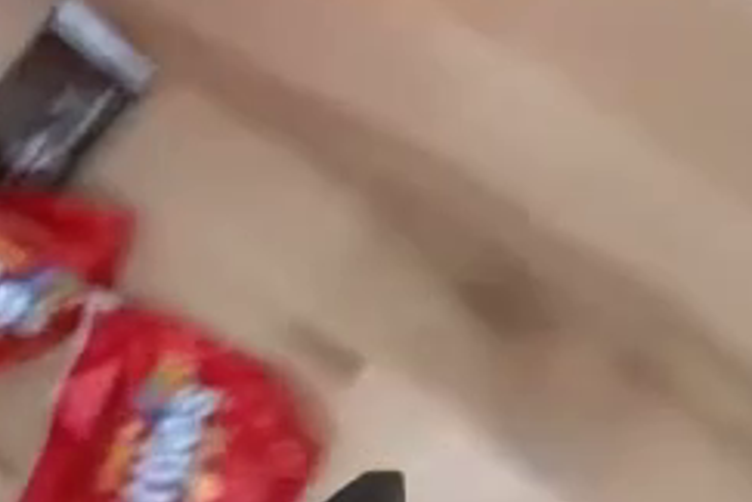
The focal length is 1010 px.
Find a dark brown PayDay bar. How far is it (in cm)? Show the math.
Pixel: (72, 85)
Edges: (10, 68), (95, 140)
Span in pixels = √((95 - 10)² + (140 - 68)²) = 111 px
Actual span ≈ 2.9 cm
Depth = focal length × actual span / span in pixels = 1010 × 2.9 / 111 = 26.4 cm
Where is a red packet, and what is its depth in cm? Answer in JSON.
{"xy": [174, 469], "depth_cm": 26.8}
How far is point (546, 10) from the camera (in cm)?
25.8
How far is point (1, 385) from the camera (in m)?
0.279
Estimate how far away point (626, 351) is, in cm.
26.4
